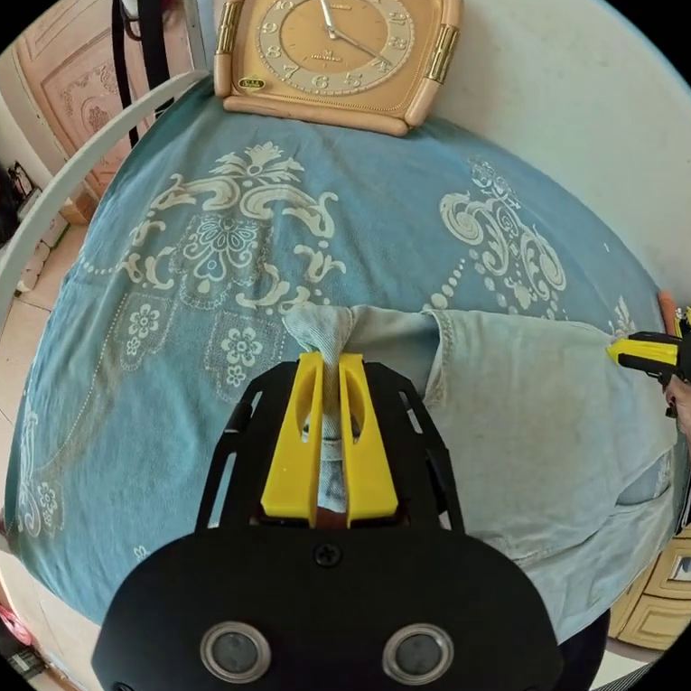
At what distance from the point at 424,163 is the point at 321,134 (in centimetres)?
14.8

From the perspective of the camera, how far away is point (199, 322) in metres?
0.192

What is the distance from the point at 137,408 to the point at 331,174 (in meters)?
0.311

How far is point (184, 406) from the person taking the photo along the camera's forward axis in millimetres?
170

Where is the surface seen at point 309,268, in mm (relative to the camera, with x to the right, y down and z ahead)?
(-32, -69, 220)

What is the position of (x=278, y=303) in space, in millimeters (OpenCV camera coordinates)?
(-56, -36, 207)

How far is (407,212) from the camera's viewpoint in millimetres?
260

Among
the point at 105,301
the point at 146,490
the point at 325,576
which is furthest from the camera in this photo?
the point at 105,301

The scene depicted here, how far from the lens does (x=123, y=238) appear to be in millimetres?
198

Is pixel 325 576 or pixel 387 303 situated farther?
pixel 387 303

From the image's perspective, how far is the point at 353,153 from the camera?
0.280 m

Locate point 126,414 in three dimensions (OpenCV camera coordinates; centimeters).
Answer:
(-18.2, 5.5, 15.8)

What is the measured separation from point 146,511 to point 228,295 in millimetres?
198

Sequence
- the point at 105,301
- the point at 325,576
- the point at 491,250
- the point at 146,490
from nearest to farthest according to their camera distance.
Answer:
the point at 325,576
the point at 146,490
the point at 105,301
the point at 491,250

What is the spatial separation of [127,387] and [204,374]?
0.076 m

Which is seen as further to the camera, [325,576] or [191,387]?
[191,387]

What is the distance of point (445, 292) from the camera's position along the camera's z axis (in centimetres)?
23.6

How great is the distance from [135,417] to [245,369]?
107 mm

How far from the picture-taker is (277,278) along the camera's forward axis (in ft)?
0.700

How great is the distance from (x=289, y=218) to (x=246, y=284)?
0.084m

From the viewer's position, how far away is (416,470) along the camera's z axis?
0.069 m

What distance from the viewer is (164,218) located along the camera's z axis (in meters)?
0.213

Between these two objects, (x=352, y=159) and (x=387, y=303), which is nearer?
(x=387, y=303)
